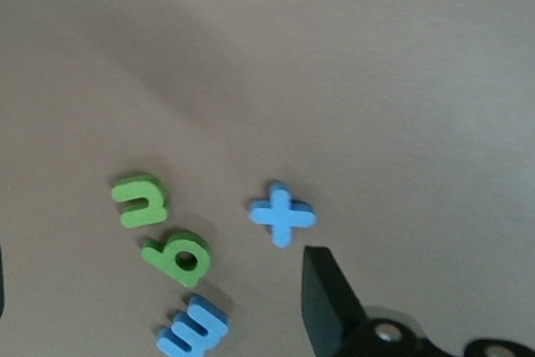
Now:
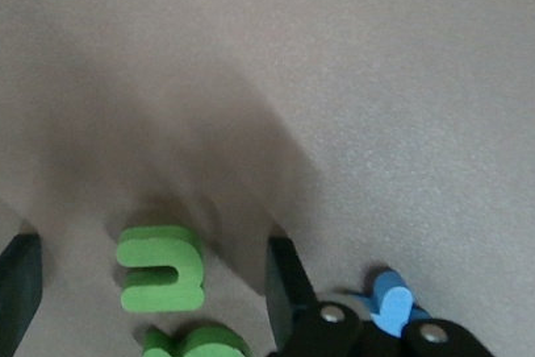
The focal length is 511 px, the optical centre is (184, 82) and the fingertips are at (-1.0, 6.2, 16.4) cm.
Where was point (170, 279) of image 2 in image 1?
[144, 205]
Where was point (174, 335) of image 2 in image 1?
[160, 240]
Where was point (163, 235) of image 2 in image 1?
[137, 180]
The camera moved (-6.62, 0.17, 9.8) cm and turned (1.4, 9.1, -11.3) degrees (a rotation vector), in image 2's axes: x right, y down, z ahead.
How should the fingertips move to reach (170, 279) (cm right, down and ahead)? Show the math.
Match in image 1: (144, 205)
Lens distortion: small
Without the rotation = (144, 205) rotated by (-1.4, -9.1, 11.3) degrees = (35, 203)
Disparity in x = 35 - 170 = -135 px
Pixels from centre = 35 - 184 = -149 px
Depth = (focal length · move right - pixels from centre · move ahead) / disparity = (511 · (-6.62) - (-149) · 9.8) / (-135) = (-3382.82 - (-1460.2)) / (-135) = -1922.62 / (-135) = 14.2 cm
Right of the camera = (x - centre x) · depth / focal length = (170 - 184) · 14.2 / 511 = -0.4 cm
Down from the camera = (y - centre y) · depth / focal length = (279 - 82) · 14.2 / 511 = 5.5 cm
From the fingertips = (right, down, depth) - fingertips = (-0.4, 5.5, 14.2) - (-1.0, 6.2, 16.4) = (0.6, -0.7, -2.2) cm
Between the fingers? yes
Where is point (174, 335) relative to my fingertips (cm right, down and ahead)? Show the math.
Match in image 1: (160, 240)
Lens distortion: small
Without the rotation = (160, 240) rotated by (-1.4, -9.1, 11.3) degrees = (44, 242)
Disparity in x = 44 - 174 = -130 px
Pixels from centre = 44 - 184 = -140 px
Depth = (focal length · move right - pixels from centre · move ahead) / disparity = (511 · (-6.62) - (-140) · 9.8) / (-130) = (-3382.82 - (-1372)) / (-130) = -2010.82 / (-130) = 15.5 cm
Right of the camera = (x - centre x) · depth / focal length = (174 - 184) · 15.5 / 511 = -0.3 cm
Down from the camera = (y - centre y) · depth / focal length = (335 - 82) · 15.5 / 511 = 7.7 cm
From the fingertips = (right, down, depth) - fingertips = (-0.3, 7.7, 15.5) - (-1.0, 6.2, 16.4) = (0.7, 1.5, -0.9) cm
Between the fingers? maybe
